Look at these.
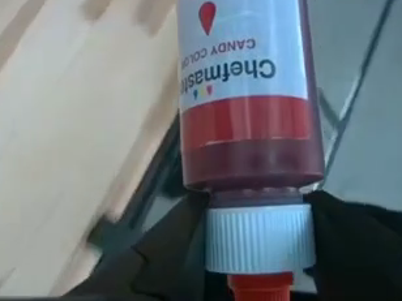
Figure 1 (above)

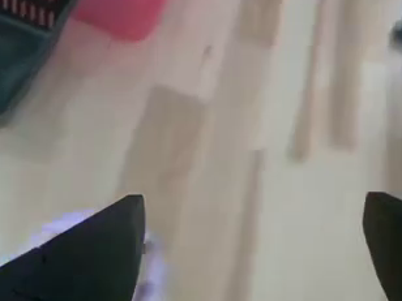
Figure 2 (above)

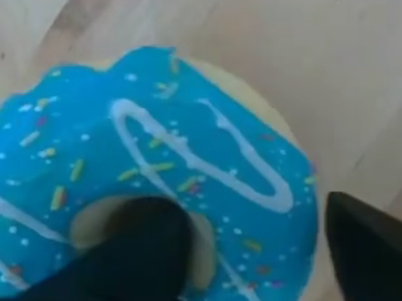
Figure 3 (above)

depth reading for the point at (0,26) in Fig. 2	32 cm
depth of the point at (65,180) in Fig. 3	8 cm
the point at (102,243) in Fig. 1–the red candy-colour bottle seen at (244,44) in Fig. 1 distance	25 cm
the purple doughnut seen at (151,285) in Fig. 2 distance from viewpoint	24 cm
